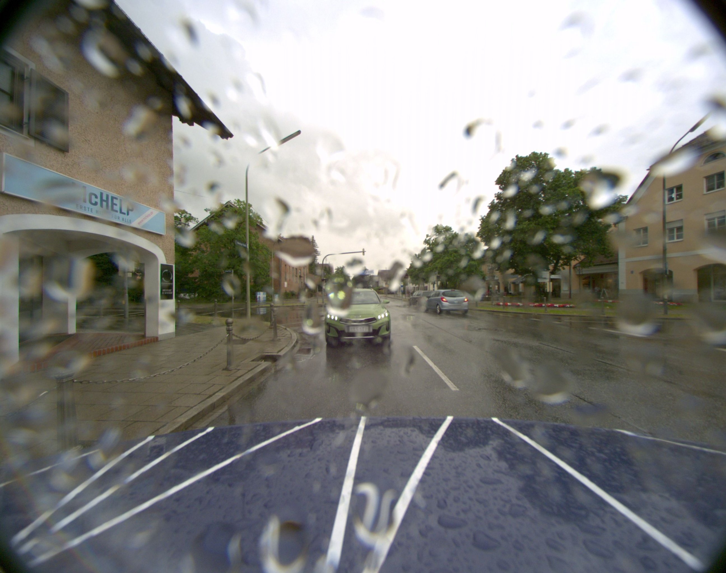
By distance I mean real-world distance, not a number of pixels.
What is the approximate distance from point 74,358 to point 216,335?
3.38 metres

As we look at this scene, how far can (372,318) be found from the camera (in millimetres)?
6801

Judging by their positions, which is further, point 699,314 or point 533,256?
point 533,256

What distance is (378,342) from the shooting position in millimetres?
7562

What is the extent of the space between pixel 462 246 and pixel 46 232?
4102 centimetres

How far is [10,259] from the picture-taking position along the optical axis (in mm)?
4322

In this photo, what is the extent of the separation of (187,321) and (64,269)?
218 inches

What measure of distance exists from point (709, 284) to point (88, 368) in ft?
116

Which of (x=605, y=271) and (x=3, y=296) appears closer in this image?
(x=3, y=296)

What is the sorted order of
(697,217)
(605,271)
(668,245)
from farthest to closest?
(605,271) → (668,245) → (697,217)

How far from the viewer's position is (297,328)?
34.9 feet

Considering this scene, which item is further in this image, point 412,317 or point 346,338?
point 412,317

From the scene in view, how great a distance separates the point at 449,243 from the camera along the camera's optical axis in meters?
40.5

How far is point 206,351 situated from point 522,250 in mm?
22710

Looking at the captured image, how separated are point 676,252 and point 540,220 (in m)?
11.4

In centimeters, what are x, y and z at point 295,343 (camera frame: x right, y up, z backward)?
(-204, -163, -760)

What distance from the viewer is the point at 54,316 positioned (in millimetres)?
6977

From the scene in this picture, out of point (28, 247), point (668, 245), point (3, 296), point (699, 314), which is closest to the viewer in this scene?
point (3, 296)

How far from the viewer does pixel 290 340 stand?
25.8 ft

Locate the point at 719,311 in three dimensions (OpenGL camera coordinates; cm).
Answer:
(2010, -124, -1441)

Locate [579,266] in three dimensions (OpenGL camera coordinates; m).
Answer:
(20.48, 2.22, -24.34)

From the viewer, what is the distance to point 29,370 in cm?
451

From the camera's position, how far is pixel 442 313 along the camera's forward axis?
1376 centimetres
